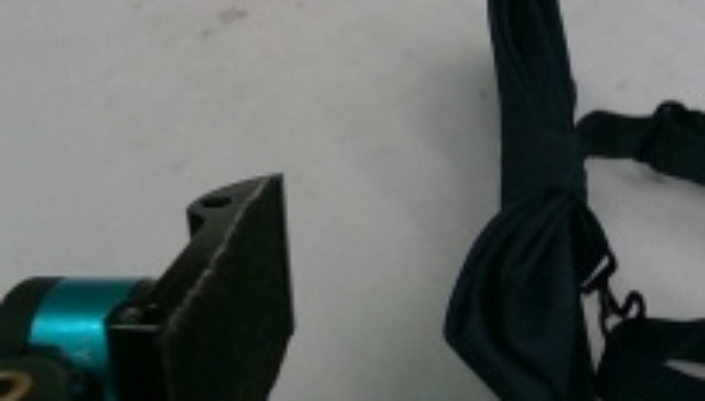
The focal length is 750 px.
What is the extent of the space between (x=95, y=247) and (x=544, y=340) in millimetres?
109

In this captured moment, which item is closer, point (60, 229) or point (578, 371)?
point (578, 371)

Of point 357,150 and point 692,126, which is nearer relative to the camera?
point 692,126

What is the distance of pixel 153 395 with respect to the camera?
70 mm

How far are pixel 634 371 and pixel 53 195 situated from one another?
14.4 centimetres

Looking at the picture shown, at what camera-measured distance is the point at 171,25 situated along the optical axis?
234mm

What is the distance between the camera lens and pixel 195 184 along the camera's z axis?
0.194 metres

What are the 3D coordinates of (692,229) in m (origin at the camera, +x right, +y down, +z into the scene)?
(0.081, 0.007, 0.170)

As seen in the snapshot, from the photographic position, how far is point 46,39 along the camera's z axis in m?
0.235

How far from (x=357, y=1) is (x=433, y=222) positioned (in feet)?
0.289

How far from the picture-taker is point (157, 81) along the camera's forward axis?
0.719 feet

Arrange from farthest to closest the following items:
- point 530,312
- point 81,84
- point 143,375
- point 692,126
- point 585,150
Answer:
point 81,84 → point 585,150 → point 692,126 → point 530,312 → point 143,375

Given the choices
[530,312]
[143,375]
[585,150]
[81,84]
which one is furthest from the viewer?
[81,84]

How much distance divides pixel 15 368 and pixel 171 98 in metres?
0.153

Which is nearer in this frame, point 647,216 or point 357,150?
point 647,216

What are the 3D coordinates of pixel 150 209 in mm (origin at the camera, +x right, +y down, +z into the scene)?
(-48, 2, 190)

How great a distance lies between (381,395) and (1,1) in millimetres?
180

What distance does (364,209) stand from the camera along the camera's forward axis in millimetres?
184

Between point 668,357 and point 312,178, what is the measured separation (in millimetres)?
95

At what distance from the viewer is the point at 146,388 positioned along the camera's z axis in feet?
0.230

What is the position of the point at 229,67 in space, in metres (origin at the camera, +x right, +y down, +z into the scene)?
(-0.034, -0.038, 0.220)

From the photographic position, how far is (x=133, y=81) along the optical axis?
220mm

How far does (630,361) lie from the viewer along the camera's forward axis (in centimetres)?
14.0
